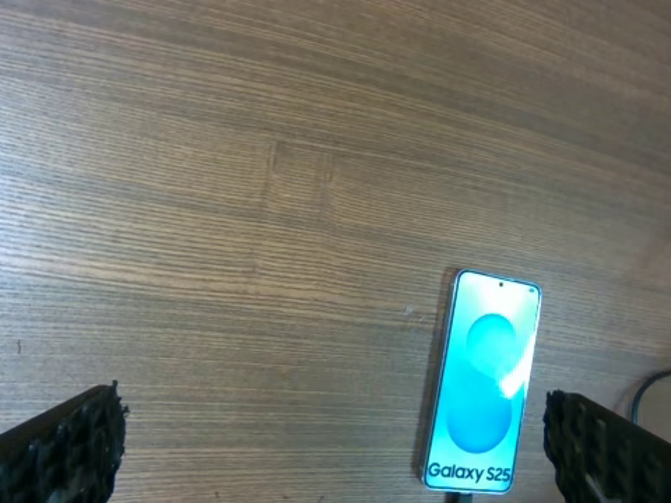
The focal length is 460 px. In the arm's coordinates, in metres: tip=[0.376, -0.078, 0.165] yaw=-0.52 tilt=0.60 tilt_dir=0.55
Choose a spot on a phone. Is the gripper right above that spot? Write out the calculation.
Phone: at (496, 302)
Going straight down, the gripper lands at: (246, 327)
Error right in the picture: about 0.168 m
Error up in the picture: about 0.014 m
Picture right, in the arm's axes = (cos(yaw), sin(yaw)) = (cos(-0.52), sin(-0.52)) = (0.868, -0.497)
Picture up, in the arm's axes = (-sin(yaw), cos(yaw)) = (0.497, 0.868)
Move = error right * picture right + error up * picture up = 0.168 * (0.868, -0.497) + 0.014 * (0.497, 0.868) = (0.153, -0.071) m
Goal = tip + move = (0.376, -0.078) + (0.153, -0.071) = (0.529, -0.149) m
Distance to move = sqrt(0.153^2 + (-0.071)^2) = 0.169 m
Lined up (within 0.02 m)? 0.169 >= 0.02, so no
